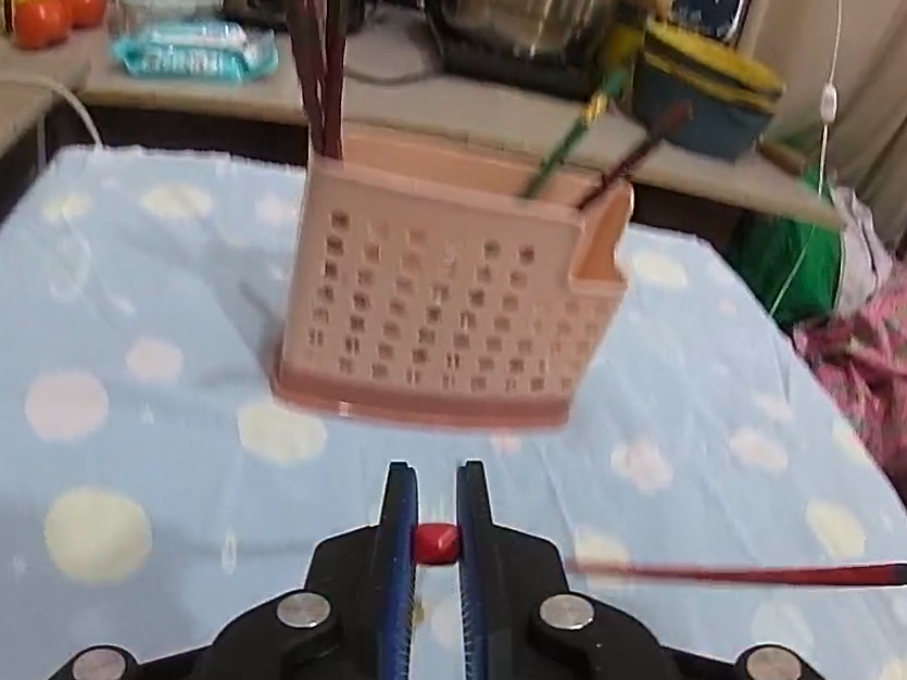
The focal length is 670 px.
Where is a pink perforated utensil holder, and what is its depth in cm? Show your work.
Pixel: (443, 300)
Edges: (295, 260), (613, 316)
Span in the image = √((613 - 295)² + (316 - 260)²) = 323 px
Real span ≈ 17.8 cm
Distance = focal length · real span / span in the image = 670 · 17.8 / 323 = 36.9 cm
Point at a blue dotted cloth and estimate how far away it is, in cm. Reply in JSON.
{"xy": [82, 462], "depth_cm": 29.8}
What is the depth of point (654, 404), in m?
0.45
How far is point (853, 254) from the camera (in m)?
1.03
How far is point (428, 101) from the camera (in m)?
0.81
